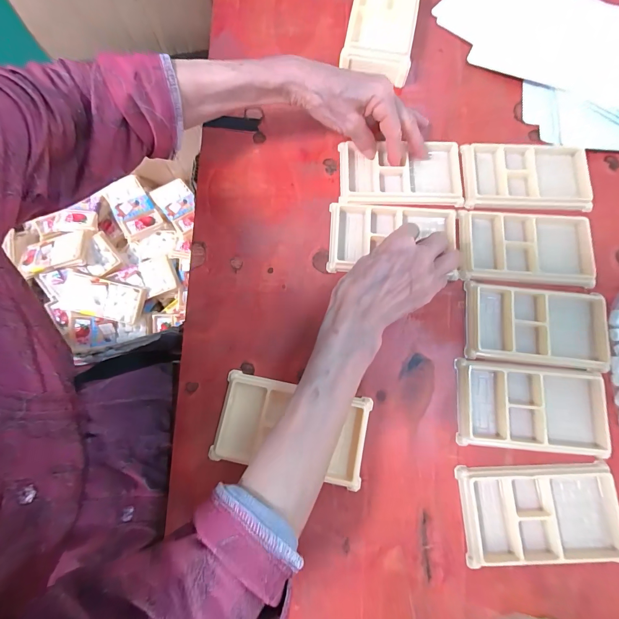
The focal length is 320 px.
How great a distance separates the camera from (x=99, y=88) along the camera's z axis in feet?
0.861

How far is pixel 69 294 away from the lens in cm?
57.8

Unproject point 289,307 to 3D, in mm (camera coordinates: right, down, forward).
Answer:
(-21, -2, 332)

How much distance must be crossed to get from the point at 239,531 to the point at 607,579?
0.334 m

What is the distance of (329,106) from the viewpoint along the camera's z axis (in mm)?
301

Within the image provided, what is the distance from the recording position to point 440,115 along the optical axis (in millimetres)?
386

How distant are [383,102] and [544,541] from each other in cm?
42.2

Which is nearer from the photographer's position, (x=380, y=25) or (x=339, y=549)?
(x=339, y=549)

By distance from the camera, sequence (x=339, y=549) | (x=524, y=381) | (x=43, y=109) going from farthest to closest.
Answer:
(x=524, y=381), (x=339, y=549), (x=43, y=109)

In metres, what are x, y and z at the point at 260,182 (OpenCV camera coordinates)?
(-0.056, -0.145, 0.364)

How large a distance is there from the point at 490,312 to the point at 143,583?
0.352 m

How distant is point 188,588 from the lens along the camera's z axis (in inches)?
6.63

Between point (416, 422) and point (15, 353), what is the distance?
331 millimetres

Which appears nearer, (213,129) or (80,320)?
(213,129)

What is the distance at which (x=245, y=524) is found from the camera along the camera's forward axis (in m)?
0.184

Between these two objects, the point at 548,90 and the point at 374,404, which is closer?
the point at 374,404

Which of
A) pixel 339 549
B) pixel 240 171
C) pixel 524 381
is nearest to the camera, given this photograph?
pixel 339 549

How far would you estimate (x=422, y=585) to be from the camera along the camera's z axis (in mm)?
272

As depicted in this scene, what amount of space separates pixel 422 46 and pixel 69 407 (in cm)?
56.1

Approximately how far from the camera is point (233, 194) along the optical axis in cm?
35.7

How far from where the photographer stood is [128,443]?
1.029 ft

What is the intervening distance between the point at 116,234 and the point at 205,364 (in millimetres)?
489

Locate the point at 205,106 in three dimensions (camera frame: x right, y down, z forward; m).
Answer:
(-0.098, -0.191, 0.299)
